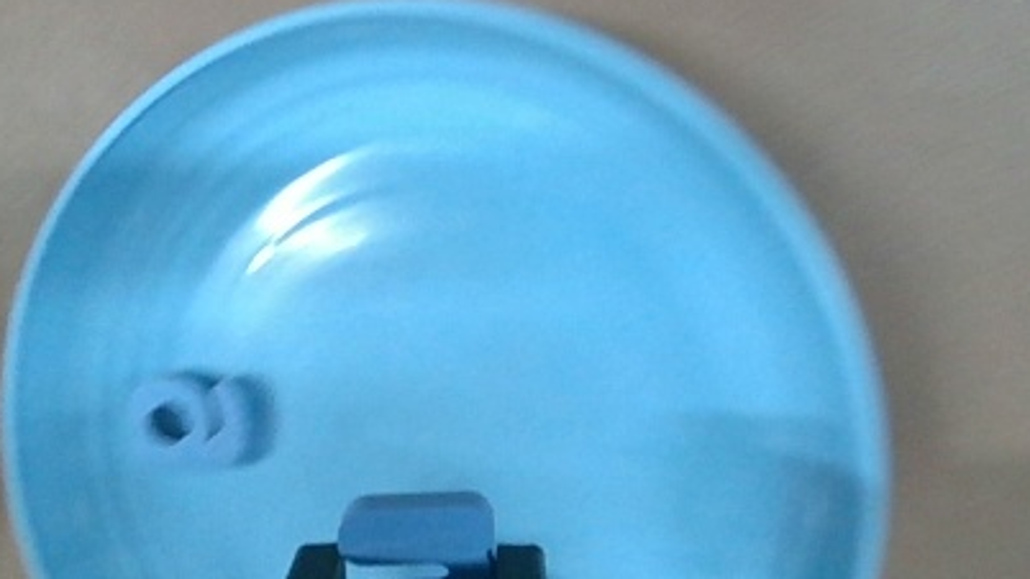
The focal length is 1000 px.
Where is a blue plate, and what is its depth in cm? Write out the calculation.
Location: (482, 254)
Edge pixels: (8, 355), (869, 349)
Size in the image = sqrt((869 - 8)^2 + (355 - 349)^2) = 861 px
Real size ≈ 20.0 cm
Distance = focal length * real size / size in the image = 1000 * 20.0 / 861 = 23.2 cm
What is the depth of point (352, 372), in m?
0.244
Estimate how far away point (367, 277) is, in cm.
24.1
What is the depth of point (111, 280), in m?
0.248
